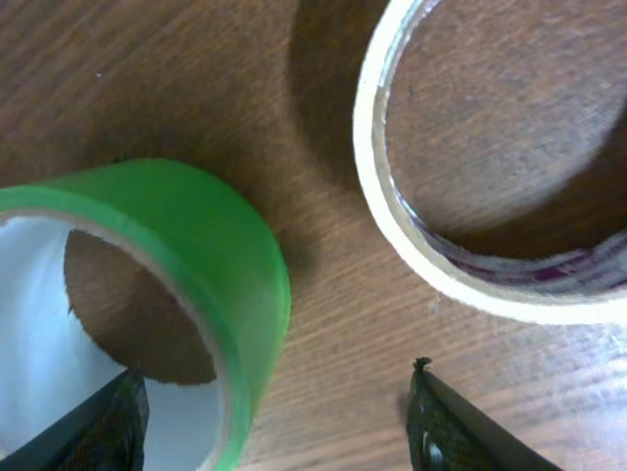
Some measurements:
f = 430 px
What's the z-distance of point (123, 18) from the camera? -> Approximately 116 mm
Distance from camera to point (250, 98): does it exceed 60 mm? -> Yes
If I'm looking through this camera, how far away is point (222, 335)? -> Approximately 85 mm
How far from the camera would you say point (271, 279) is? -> Approximately 118 mm
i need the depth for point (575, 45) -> Approximately 106 mm
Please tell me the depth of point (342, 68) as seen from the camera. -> Approximately 113 mm
